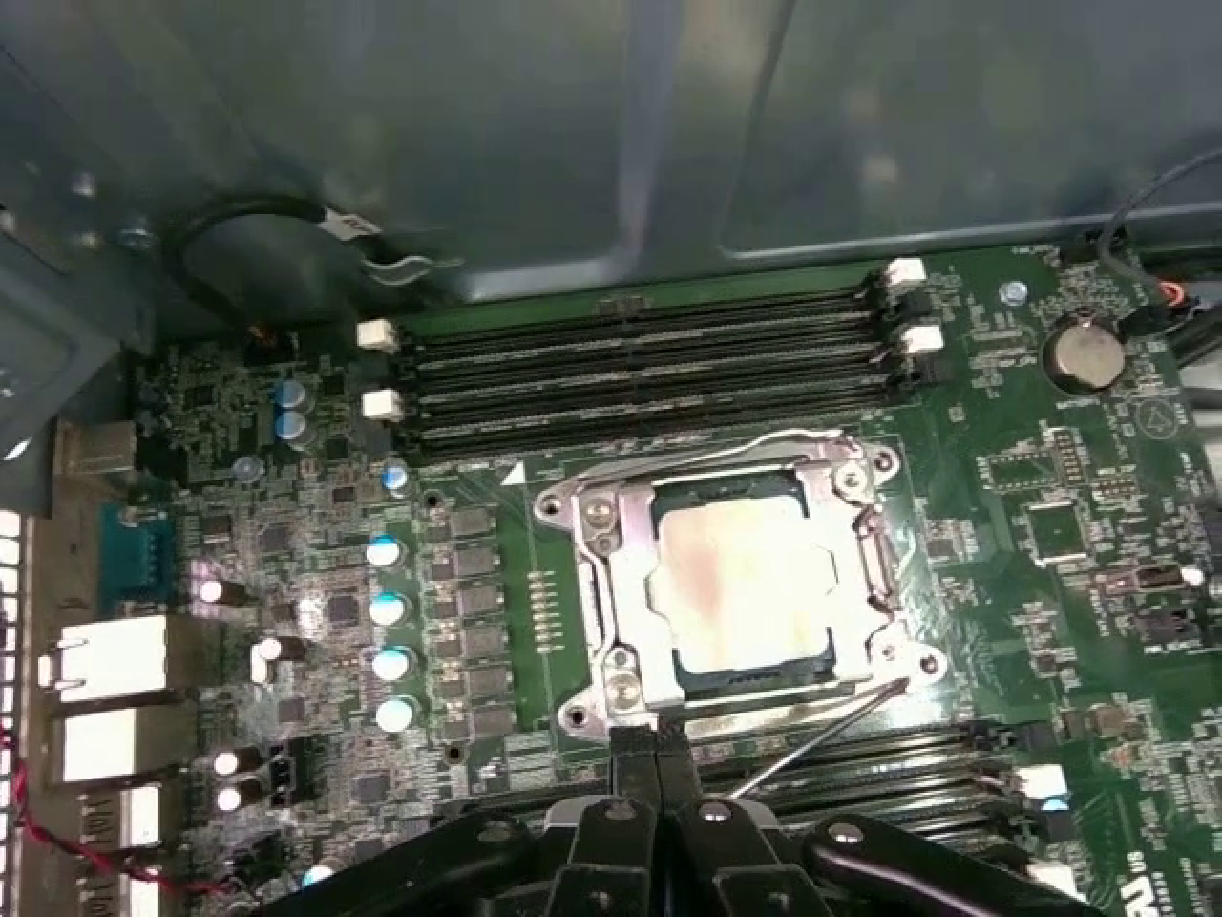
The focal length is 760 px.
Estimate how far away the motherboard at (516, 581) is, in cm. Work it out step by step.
Actual size: about 28.7 cm
Edge pixels: (100, 582), (1209, 580)
Size in the image = sqrt((1209 - 100)^2 + (582 - 580)^2) = 1109 px
Distance from the camera = focal length * actual size / size in the image = 760 * 28.7 / 1109 = 19.7 cm
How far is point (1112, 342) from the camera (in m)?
0.22
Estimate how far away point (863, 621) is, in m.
0.20
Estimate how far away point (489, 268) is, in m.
0.21
